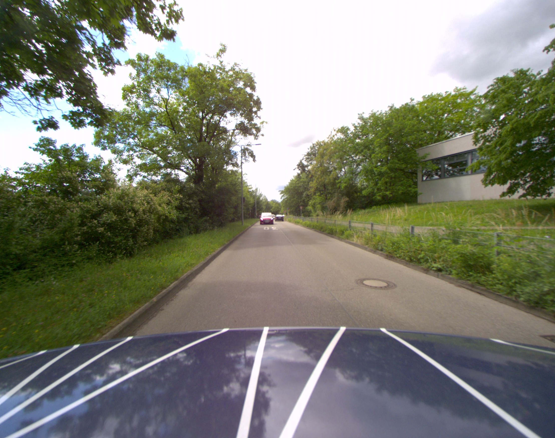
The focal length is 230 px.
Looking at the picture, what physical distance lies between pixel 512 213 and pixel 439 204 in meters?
9.29

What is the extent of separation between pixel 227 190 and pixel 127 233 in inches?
421

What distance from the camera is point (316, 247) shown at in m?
10.5

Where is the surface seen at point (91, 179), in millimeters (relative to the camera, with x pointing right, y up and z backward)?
(-6446, 1371, -7513)

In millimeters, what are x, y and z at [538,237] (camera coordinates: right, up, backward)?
(10617, -756, -9823)

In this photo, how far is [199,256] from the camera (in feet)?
22.7

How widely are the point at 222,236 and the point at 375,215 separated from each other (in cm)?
2161

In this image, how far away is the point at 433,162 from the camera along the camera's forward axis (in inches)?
1195

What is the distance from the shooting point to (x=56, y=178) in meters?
7.15

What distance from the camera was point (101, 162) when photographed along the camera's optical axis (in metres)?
8.02

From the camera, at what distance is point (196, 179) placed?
1618 cm

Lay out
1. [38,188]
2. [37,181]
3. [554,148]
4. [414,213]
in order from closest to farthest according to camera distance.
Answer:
[37,181]
[38,188]
[554,148]
[414,213]

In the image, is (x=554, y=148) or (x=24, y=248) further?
(x=554, y=148)

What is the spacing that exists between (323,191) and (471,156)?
25778 mm

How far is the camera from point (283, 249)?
9.86 meters

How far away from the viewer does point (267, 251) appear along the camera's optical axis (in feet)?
30.8

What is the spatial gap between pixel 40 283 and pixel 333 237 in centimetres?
1207

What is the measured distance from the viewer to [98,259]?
6064 millimetres

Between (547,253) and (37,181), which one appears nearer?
(547,253)

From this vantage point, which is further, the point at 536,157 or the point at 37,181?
the point at 536,157

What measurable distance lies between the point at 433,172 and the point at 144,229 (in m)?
34.4

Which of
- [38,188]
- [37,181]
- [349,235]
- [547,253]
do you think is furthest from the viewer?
[349,235]

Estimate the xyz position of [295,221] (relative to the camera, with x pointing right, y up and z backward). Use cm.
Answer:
(235, -37, -3079)
